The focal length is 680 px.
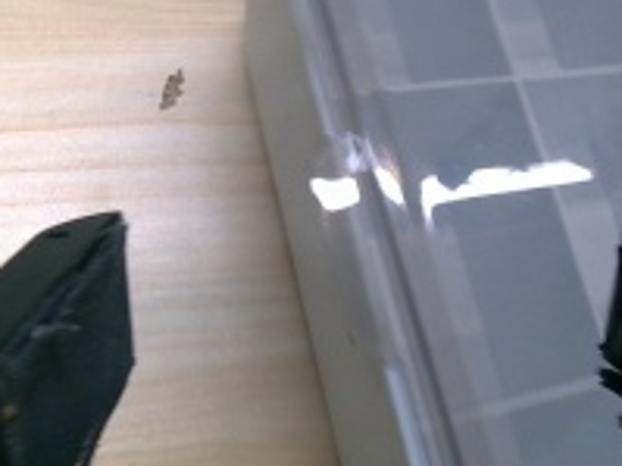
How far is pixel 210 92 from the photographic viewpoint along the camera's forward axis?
224mm

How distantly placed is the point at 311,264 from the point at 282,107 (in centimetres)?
4.2

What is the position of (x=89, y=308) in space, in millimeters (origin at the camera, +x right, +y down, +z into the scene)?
(-28, 10, 87)

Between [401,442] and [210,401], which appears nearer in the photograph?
[401,442]

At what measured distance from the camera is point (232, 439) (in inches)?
7.51

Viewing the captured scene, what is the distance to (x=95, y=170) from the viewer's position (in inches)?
8.20

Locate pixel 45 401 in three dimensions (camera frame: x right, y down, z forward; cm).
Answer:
(-3.0, 1.9, 7.7)

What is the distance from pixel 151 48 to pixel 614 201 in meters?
0.17

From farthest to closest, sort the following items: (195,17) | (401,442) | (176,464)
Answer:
1. (195,17)
2. (176,464)
3. (401,442)

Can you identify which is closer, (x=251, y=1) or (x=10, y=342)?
(x=10, y=342)

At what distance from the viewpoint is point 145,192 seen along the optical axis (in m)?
0.21

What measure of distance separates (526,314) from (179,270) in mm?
111

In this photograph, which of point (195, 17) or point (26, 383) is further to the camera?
point (195, 17)

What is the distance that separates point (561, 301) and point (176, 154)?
0.13 m

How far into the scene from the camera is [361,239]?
126mm

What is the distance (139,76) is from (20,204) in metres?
0.06

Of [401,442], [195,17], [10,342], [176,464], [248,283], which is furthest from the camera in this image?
[195,17]

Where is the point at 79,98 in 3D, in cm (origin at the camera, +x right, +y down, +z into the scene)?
(-7.2, -4.2, 21.5)

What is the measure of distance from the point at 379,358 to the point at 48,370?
6.3 centimetres

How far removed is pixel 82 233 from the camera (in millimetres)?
94

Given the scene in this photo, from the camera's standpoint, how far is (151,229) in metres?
0.21

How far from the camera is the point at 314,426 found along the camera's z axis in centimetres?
19.6

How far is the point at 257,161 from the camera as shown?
0.720 feet
